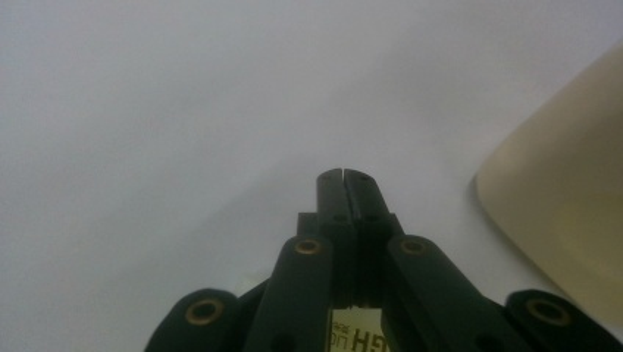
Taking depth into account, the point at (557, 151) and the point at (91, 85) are 18 centimetres apart.
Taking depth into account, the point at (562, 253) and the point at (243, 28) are 18 centimetres apart.
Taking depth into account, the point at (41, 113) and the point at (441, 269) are 16 centimetres apart.
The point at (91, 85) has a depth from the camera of 14 centimetres.
